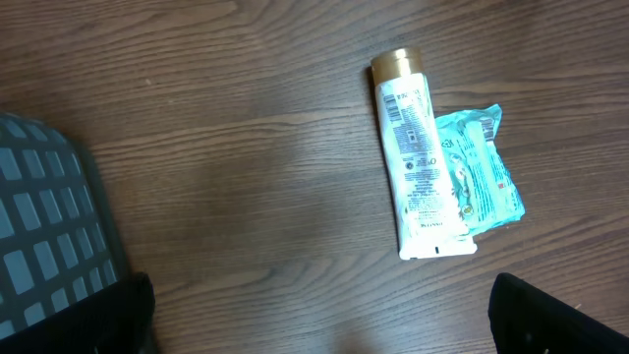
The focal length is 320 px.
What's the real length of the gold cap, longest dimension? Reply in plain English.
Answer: The estimate for the length of the gold cap is 4.5 cm.
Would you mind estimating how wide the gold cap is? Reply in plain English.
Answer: To fit around the gold cap, the fingers should spread 2.4 cm.
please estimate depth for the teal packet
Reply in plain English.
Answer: Measured from the camera, the teal packet is 31.8 cm away.
